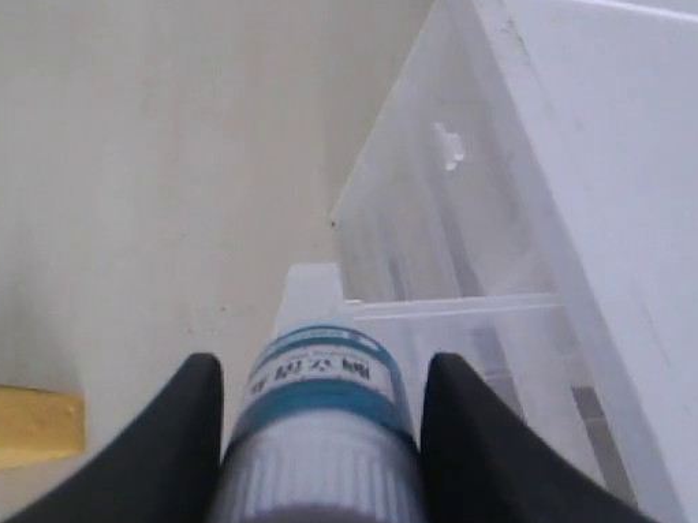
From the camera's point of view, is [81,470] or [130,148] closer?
[81,470]

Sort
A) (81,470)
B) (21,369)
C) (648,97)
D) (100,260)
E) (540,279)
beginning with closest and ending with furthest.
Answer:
(81,470), (540,279), (648,97), (21,369), (100,260)

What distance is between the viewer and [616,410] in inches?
9.13

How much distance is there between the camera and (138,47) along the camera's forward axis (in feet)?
1.91

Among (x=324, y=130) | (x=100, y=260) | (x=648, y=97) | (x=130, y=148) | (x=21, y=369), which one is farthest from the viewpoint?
(x=324, y=130)

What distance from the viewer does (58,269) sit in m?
0.44

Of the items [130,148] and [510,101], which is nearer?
[510,101]

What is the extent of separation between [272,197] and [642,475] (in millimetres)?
373

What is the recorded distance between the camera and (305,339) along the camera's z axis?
117 millimetres

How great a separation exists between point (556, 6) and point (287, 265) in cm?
25.6

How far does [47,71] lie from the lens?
1.743 feet

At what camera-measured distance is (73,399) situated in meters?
0.40

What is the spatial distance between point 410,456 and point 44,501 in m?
0.05

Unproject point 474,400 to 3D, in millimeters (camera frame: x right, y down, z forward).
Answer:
(18, 20, 100)

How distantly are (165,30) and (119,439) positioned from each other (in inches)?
22.99

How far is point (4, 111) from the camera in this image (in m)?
0.50

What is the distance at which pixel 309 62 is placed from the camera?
64.6 cm

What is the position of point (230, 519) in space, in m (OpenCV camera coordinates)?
(-0.015, 0.033, 0.088)

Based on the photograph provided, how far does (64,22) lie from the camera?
56.9 cm

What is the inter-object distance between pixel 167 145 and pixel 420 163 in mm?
233

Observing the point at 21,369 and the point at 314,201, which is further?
the point at 314,201

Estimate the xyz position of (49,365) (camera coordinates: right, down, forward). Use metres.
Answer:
(-0.181, 0.062, 0.409)

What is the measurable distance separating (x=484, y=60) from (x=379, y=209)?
16.1 cm
